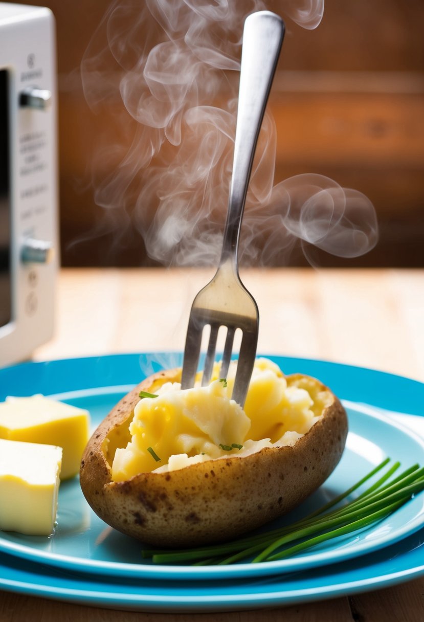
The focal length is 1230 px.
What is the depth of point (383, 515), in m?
0.530
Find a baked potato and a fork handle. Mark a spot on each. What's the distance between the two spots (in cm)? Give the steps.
Baked potato: at (205, 473), depth ≈ 50.6 cm
Fork handle: at (251, 113), depth ≈ 56.1 cm
Gap in the image plane ≈ 15.8 cm
Depth gap = 56.1 - 50.6 = 5.5 cm
Distance = sqrt(gap in the image plane^2 + depth gap^2) = sqrt(15.8^2 + 5.5^2) = 16.7 cm
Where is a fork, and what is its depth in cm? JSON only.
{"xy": [227, 278], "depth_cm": 57.0}
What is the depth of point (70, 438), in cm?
60.3
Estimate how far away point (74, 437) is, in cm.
60.5
